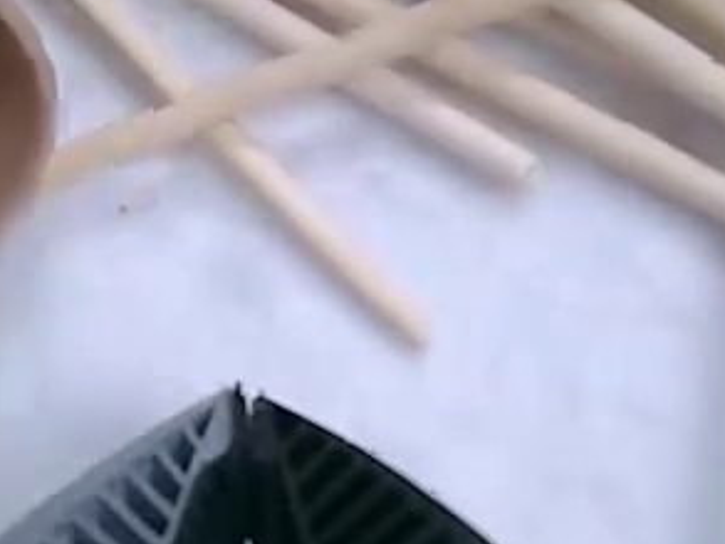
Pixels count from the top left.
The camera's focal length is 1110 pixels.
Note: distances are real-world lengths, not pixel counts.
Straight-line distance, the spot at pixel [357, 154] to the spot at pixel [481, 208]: 2 cm.
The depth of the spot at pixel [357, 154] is 15 cm.
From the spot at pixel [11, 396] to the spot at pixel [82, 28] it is 6 cm.
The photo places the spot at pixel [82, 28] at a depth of 16 cm.
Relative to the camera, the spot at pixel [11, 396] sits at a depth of 16 cm.
